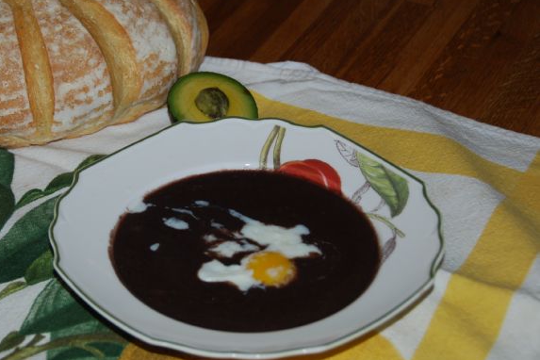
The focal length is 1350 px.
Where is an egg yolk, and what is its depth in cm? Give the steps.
Pixel: (271, 269)
Opposite edges: (247, 262), (295, 274)
Size in the image = √((295 − 247)² + (274 − 262)²) = 49 px
True size ≈ 3.0 cm
Depth = focal length × true size ÷ size in the image = 1350 × 3.0 ÷ 49 = 82.7 cm
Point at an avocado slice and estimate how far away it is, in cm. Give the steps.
Pixel: (209, 98)
Opposite edges: (167, 96), (253, 100)
Size in the image = √((253 − 167)² + (100 − 96)²) = 86 px
True size ≈ 6.3 cm
Depth = focal length × true size ÷ size in the image = 1350 × 6.3 ÷ 86 = 98.9 cm
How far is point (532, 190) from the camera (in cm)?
94.9
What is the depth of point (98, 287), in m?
0.803
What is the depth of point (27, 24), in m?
0.958
